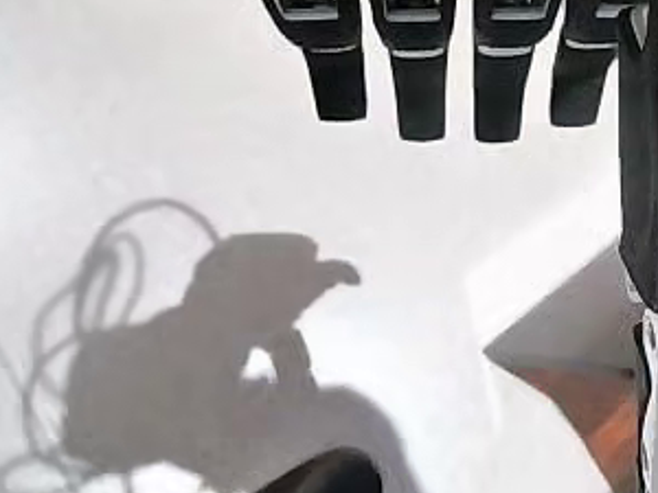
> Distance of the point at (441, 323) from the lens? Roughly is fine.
About 23 in
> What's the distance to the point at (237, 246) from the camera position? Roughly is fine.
About 23 in
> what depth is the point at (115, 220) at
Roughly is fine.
About 23 in
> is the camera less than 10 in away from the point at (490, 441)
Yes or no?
No
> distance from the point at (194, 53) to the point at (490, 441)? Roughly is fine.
About 16 in
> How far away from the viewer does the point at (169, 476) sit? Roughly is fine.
About 22 in
